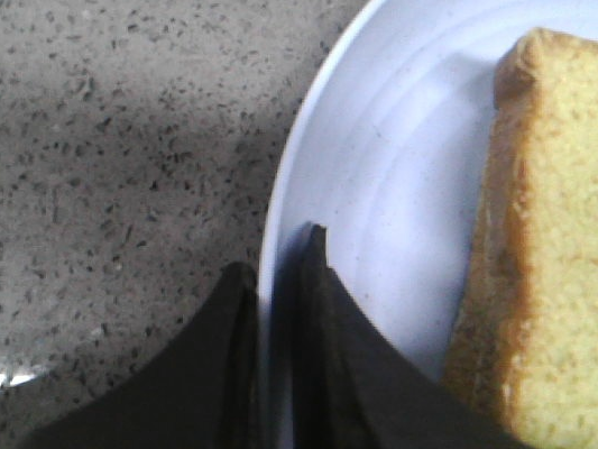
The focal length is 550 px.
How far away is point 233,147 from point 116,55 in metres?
0.038

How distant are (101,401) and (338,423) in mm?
29

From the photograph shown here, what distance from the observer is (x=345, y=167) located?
0.151 metres

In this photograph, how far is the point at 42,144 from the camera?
13.1 cm

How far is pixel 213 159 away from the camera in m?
0.140

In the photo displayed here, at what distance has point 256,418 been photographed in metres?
0.103

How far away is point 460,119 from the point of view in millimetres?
166

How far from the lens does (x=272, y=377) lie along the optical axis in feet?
0.374

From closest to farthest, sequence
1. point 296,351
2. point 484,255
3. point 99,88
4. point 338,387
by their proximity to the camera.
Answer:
point 338,387
point 296,351
point 99,88
point 484,255

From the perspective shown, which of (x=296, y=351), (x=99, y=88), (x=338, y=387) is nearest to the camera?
(x=338, y=387)

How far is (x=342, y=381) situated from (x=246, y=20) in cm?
10.4

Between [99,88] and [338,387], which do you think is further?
[99,88]

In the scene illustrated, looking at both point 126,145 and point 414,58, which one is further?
point 414,58

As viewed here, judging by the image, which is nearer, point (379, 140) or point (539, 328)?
point (539, 328)

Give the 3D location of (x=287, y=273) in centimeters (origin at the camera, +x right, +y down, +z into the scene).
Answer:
(-0.3, 1.1, 12.7)

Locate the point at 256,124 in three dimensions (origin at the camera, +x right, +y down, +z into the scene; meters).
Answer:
(-0.011, -0.026, 0.143)

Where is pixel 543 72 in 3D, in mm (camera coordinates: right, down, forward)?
(62, -38, 139)

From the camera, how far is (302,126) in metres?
0.124

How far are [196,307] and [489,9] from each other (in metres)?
0.122

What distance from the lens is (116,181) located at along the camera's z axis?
13.4 centimetres

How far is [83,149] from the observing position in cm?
13.3

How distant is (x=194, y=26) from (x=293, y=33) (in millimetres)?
27

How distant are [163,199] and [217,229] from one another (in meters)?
0.015
